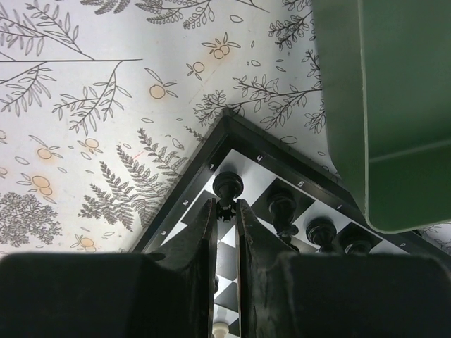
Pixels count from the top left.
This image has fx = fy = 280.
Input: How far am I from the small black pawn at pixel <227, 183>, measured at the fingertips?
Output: ~1.5 cm
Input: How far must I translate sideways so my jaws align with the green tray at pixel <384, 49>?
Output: Right 8.4 cm
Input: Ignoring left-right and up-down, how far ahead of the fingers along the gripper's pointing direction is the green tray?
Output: ~6.0 cm
